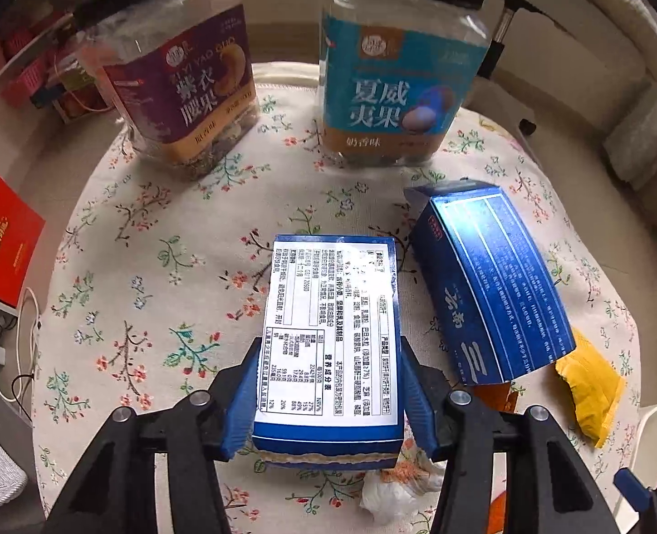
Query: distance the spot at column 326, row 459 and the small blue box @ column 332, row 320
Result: 0.056 m
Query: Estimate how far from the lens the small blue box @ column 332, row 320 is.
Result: 0.109 m
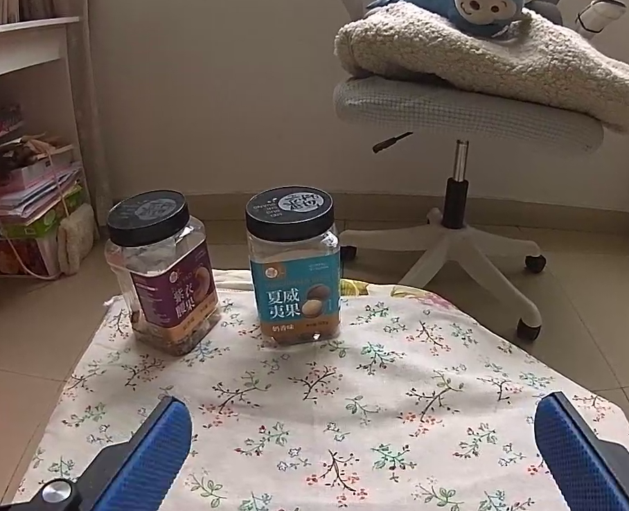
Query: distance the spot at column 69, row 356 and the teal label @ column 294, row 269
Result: 0.737 m
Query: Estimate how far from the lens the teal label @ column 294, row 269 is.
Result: 0.431 m
